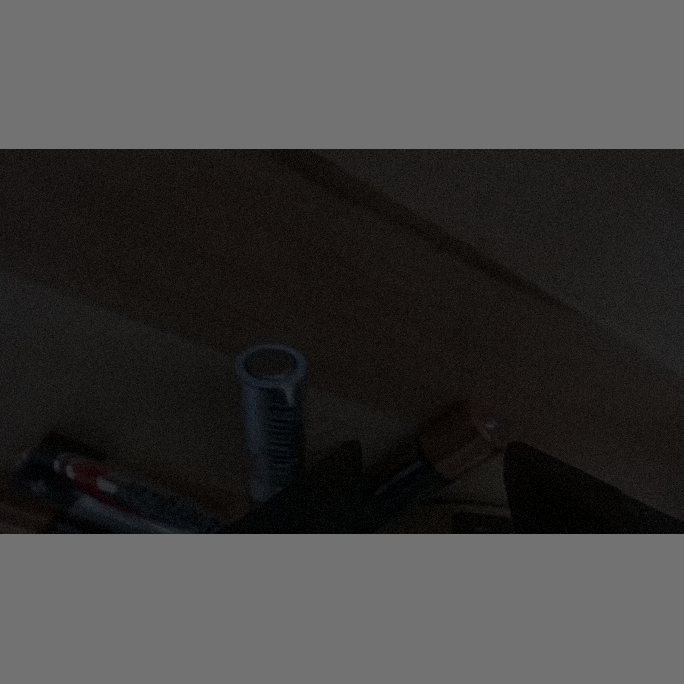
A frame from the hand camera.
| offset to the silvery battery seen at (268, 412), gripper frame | 37 millimeters to the left, then 21 millimeters up, then 17 millimeters back |
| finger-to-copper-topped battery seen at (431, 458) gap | 5 millimeters |
